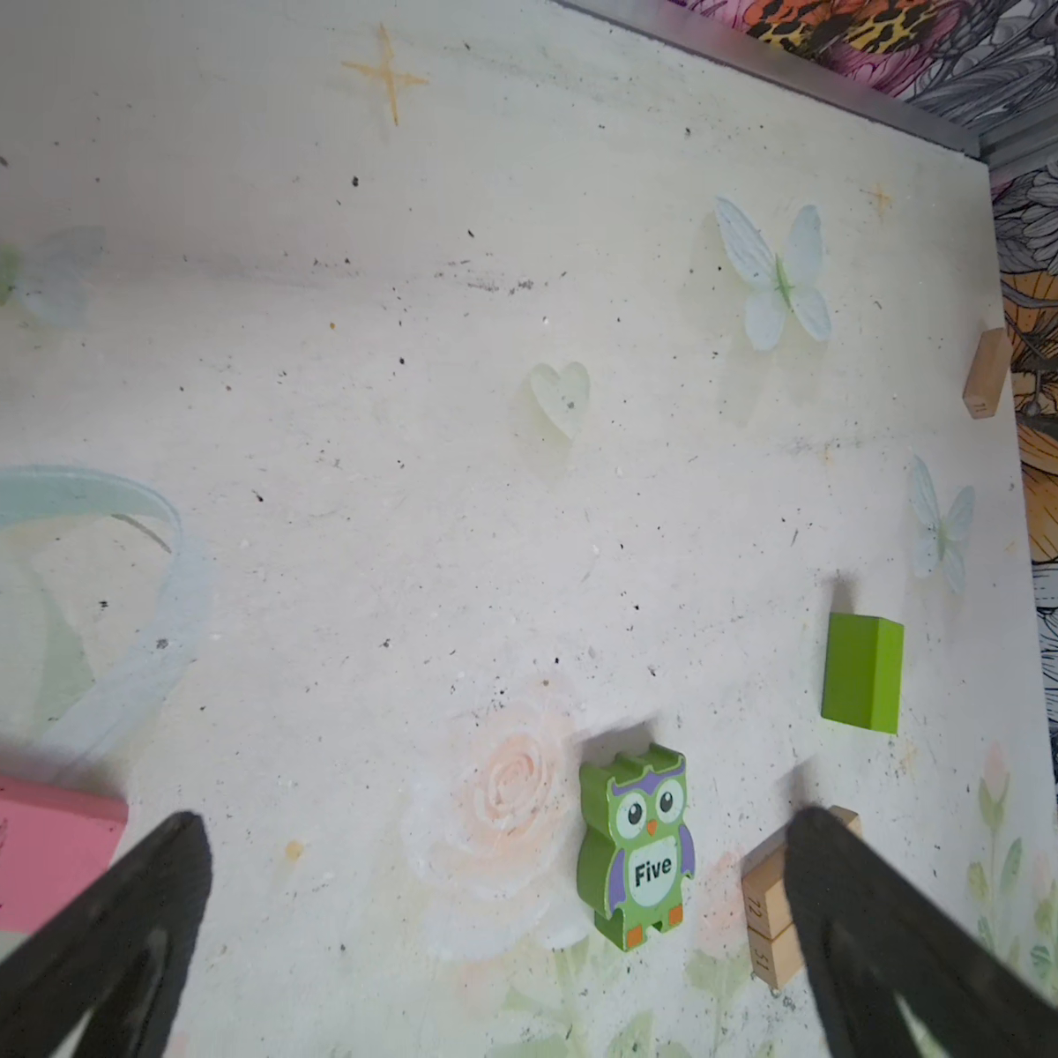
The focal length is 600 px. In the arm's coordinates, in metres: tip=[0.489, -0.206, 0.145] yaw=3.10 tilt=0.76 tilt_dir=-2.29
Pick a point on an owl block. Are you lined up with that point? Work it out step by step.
Owl block: at (637, 846)
Spot straight below the gripper: (305, 704)
Offset right in the picture ≈ 0.137 m
Offset up in the picture ≈ -0.068 m
Picture right, in the arm's axes = (cos(yaw), sin(yaw)) = (cos(3.10), sin(3.10)) = (-0.999, 0.042)
Picture up, in the arm's axes = (-sin(yaw), cos(yaw)) = (-0.042, -0.999)
Move = offset right × picture right + offset up × picture up = 0.137 × (-0.999, 0.042) + (-0.068) × (-0.042, -0.999) = (-0.134, 0.074) m
New position = tip + move = (0.489, -0.206) + (-0.134, 0.074) = (0.355, -0.132) m
Length of the move = √((-0.134)² + 0.074²) = 0.153 m
Lined up (within 0.02 m)? 0.153 ≥ 0.02, so no
